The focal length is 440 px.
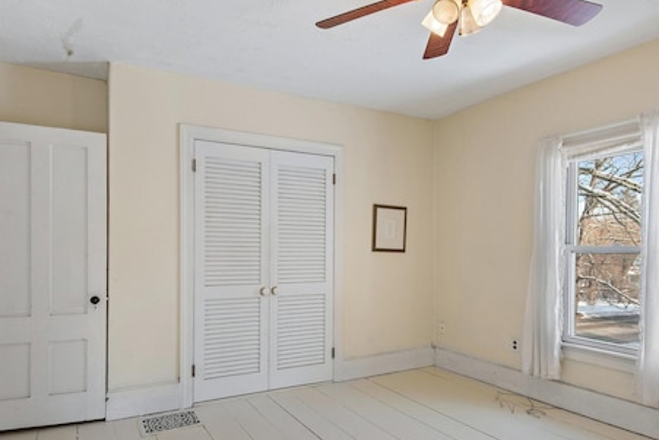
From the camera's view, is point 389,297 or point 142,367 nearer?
point 142,367

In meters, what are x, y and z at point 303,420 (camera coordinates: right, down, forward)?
(-0.19, 1.45, 3.06)

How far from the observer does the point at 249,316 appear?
3634mm

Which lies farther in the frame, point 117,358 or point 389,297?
point 389,297

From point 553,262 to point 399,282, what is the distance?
1.50 m

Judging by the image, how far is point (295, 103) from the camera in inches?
157

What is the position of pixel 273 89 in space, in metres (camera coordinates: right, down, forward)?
(-0.48, -1.11, 3.85)

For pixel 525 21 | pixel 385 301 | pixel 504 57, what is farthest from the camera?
pixel 385 301

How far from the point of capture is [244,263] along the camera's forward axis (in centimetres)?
364

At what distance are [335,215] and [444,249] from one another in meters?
1.28

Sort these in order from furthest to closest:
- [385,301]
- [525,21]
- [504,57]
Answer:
1. [385,301]
2. [504,57]
3. [525,21]

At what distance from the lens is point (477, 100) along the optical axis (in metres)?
4.16

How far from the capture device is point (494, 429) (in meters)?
2.91

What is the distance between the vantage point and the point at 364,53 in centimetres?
314

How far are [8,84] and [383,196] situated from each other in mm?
3192

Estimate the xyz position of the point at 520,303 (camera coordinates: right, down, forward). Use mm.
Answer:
(1646, 723, 3722)

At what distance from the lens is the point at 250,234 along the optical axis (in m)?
3.68

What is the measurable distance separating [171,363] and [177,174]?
1.46 meters

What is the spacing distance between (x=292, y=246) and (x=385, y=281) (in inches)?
42.8

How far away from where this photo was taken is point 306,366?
3.86 metres

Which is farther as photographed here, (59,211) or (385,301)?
(385,301)

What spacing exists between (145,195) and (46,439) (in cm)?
177

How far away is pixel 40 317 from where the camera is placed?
2.93m
